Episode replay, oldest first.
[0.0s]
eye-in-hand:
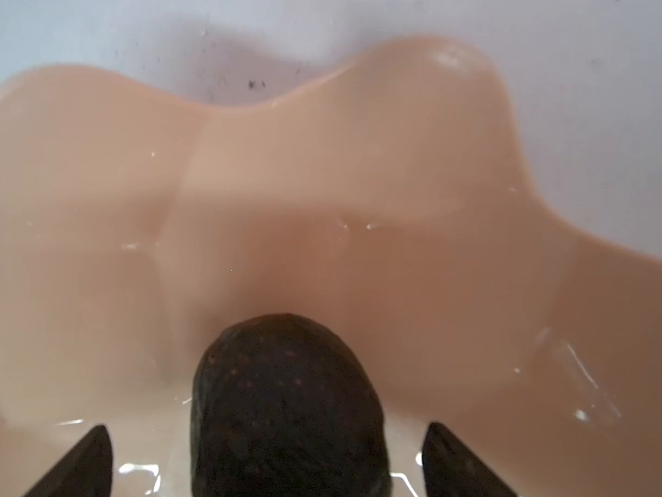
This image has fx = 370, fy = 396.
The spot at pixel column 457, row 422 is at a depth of 14 centimetres.
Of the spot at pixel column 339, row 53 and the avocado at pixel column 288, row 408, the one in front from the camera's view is the avocado at pixel column 288, row 408.
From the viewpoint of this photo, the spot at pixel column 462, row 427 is 14 centimetres away.
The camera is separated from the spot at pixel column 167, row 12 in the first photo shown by 14 centimetres.
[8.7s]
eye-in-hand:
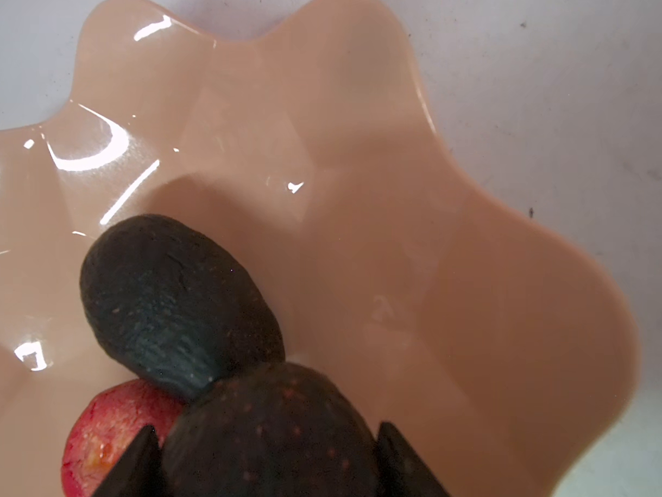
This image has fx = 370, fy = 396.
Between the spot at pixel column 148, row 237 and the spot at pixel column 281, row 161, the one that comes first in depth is the spot at pixel column 148, row 237.
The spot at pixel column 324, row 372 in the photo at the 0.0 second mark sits 9 centimetres from the camera.
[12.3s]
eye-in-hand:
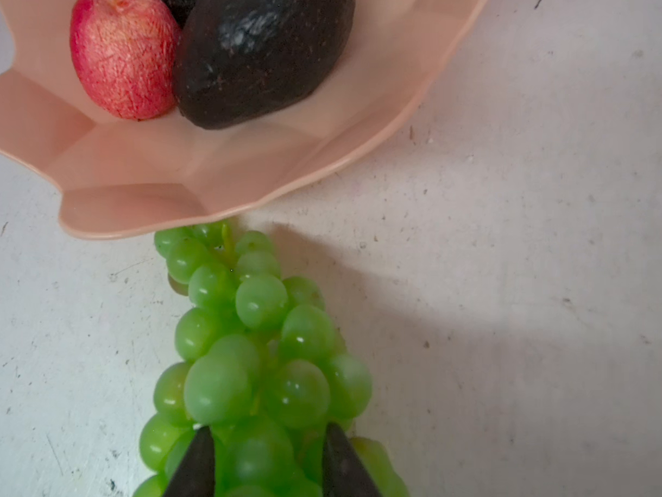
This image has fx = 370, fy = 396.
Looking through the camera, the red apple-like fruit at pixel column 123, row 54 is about 15 centimetres away.
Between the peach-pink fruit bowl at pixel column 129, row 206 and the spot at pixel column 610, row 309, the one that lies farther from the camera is the spot at pixel column 610, row 309.
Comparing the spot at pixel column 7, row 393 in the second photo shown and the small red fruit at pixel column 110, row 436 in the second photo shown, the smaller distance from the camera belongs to the small red fruit at pixel column 110, row 436 in the second photo shown.
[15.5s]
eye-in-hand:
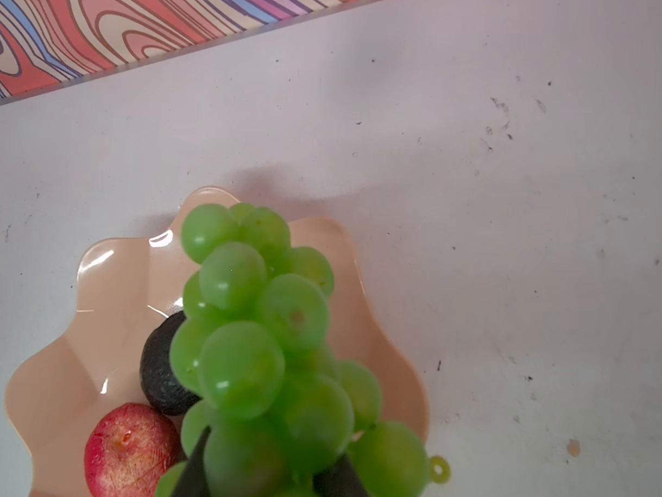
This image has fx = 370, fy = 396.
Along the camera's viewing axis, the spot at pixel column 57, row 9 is 39 centimetres out.
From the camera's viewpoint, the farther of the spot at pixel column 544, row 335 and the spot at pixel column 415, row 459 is the spot at pixel column 544, row 335.
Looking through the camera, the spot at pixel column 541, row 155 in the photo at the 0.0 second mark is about 17 centimetres away.
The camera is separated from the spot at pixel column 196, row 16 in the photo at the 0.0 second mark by 15 centimetres.
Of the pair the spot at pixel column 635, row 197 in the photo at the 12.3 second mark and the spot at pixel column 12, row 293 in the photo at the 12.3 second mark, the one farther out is the spot at pixel column 12, row 293 in the photo at the 12.3 second mark.
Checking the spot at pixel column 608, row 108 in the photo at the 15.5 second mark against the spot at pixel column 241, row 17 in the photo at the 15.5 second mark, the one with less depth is the spot at pixel column 608, row 108 in the photo at the 15.5 second mark.
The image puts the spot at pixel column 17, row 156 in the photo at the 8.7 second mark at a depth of 14 centimetres.
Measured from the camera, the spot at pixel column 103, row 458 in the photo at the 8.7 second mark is 12 centimetres away.
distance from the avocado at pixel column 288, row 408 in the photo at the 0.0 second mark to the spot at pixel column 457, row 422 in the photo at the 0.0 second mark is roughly 7 centimetres
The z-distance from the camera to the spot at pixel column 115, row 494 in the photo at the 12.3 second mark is 15 centimetres.
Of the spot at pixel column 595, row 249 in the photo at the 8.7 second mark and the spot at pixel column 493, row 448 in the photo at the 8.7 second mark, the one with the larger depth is the spot at pixel column 595, row 249 in the photo at the 8.7 second mark.
